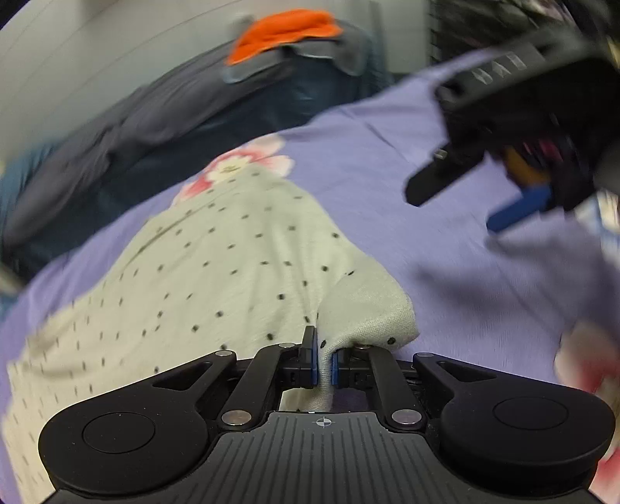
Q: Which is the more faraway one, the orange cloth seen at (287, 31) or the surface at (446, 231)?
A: Out of the orange cloth seen at (287, 31) and the surface at (446, 231), the one further from the camera is the orange cloth seen at (287, 31).
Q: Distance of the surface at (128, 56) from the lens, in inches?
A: The surface at (128, 56) sits 32.3 inches from the camera.
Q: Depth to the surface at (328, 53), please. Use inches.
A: The scene depth at the surface at (328, 53) is 19.5 inches.
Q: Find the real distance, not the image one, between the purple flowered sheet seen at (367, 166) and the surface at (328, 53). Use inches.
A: The vector from the purple flowered sheet seen at (367, 166) to the surface at (328, 53) has a length of 16.3 inches.
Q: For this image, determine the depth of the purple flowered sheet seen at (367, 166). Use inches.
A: Measured from the camera, the purple flowered sheet seen at (367, 166) is 10.8 inches away.
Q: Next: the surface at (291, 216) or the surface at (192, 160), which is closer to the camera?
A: Looking at the surface at (291, 216) and the surface at (192, 160), the camera sits closer to the surface at (291, 216).
